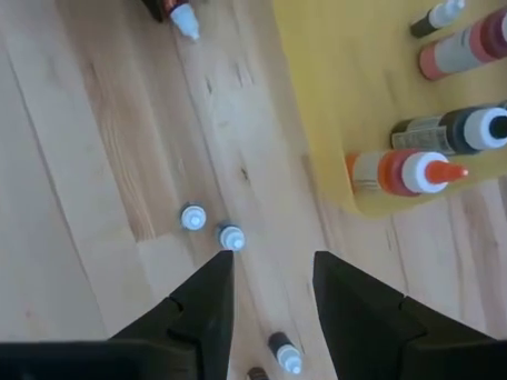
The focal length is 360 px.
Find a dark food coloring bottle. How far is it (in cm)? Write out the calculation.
Pixel: (473, 129)
Edge pixels: (463, 109), (465, 153)
Size in pixels = sqrt((465 - 463)**2 + (153 - 109)**2) = 44 px
Actual size ~ 3.2 cm
Depth = focal length * actual size / size in pixels = 360 * 3.2 / 44 = 26.2 cm
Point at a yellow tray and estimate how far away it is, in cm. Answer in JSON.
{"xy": [351, 48], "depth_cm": 31.7}
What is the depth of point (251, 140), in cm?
30.6
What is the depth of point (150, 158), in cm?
28.9
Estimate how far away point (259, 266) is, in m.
0.32
